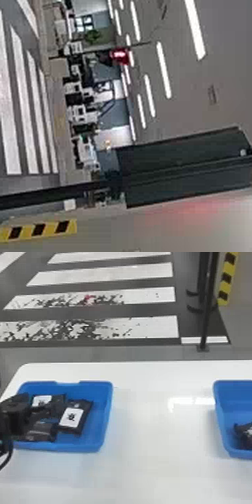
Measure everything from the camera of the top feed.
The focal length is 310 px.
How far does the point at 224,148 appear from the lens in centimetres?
178.6

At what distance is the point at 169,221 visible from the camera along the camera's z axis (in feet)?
7.75

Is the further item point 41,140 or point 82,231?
point 41,140

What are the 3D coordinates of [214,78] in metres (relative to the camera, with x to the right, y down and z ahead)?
(1.170, -0.637, 4.478)

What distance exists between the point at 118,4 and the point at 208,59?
3.49m

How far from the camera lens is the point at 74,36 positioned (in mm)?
7684

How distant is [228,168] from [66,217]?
135.9 cm

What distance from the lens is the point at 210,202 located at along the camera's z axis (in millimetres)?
2415

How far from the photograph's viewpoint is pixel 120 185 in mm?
1653

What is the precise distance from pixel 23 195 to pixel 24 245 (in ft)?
2.89

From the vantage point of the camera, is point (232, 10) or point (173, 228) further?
point (232, 10)

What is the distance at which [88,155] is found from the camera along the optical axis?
9.43 m

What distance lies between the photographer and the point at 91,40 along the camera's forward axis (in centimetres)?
770.1

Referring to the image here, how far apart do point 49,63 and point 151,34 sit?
241.2 cm

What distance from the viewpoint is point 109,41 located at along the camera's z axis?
771.7cm

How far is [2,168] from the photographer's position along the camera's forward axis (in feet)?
10.16

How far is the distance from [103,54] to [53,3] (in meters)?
1.78

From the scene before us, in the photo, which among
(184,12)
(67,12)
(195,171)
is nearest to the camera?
(195,171)

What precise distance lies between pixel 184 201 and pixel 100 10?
6.45 meters

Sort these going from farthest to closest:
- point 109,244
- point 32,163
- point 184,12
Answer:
point 184,12 → point 32,163 → point 109,244

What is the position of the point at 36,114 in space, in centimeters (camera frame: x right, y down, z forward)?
(-158.0, -20.2, 527.6)

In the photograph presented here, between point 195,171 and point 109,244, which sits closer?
point 195,171

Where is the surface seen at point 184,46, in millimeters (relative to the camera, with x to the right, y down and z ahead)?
(952, -1346, 5484)
